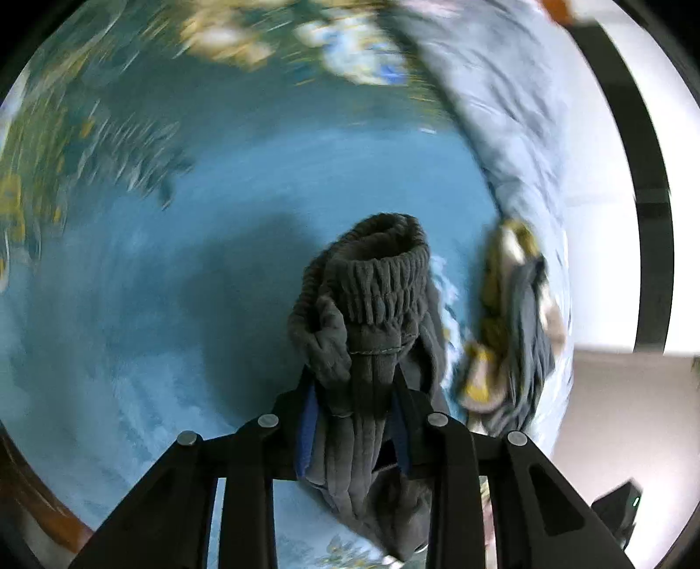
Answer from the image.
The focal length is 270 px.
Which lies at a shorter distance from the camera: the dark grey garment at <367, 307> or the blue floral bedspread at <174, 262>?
The dark grey garment.
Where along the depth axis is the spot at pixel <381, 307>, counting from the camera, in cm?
10.1 cm.
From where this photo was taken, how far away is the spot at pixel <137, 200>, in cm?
16.2 cm.
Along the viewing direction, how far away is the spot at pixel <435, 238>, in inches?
15.7 in.
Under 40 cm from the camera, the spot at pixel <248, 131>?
Yes.
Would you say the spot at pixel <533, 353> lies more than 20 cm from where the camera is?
Yes.
